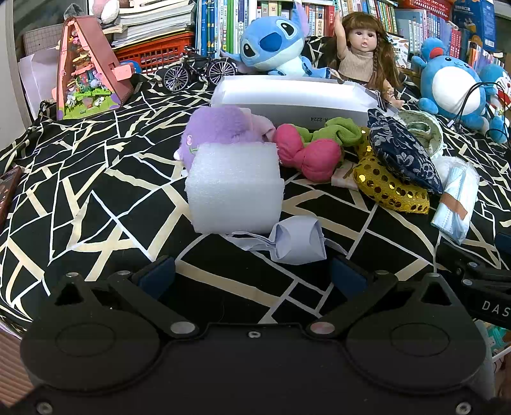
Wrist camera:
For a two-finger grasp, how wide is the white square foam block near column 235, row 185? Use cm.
roughly 6.3 cm
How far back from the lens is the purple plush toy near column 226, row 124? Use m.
roughly 0.200 m
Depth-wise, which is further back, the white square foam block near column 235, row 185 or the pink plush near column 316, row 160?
the pink plush
